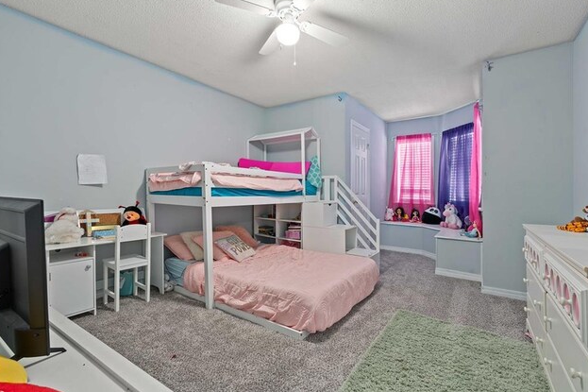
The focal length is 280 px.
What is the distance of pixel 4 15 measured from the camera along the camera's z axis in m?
2.24

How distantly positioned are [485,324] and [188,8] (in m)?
3.52

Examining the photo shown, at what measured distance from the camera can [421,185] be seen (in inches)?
212

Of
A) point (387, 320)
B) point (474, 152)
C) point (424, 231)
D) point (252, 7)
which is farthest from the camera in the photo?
point (424, 231)

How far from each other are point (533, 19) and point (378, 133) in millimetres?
3055

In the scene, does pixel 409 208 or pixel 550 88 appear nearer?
pixel 550 88

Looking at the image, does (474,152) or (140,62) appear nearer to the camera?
(140,62)

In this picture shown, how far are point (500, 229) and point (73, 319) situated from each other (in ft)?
13.5

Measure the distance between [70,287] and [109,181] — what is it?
3.56 feet

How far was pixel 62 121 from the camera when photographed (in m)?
2.56

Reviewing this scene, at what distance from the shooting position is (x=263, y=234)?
4.39m

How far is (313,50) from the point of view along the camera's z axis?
9.40ft

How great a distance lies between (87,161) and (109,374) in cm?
261

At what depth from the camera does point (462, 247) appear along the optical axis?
3.63m

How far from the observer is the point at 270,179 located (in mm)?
3247

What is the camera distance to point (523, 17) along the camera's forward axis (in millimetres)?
2287

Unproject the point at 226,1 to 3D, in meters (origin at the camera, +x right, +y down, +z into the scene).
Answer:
(-0.42, -1.23, 1.77)

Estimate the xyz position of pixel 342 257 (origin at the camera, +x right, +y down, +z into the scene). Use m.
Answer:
(0.54, 0.68, 3.13)

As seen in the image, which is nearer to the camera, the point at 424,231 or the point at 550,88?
the point at 550,88

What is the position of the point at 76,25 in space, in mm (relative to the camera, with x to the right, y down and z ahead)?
(-1913, -1499, 2477)

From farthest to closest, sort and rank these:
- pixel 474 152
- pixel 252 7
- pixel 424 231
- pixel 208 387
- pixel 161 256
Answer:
pixel 424 231
pixel 474 152
pixel 161 256
pixel 252 7
pixel 208 387

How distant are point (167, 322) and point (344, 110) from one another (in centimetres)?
340

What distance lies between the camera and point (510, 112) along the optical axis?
290 centimetres
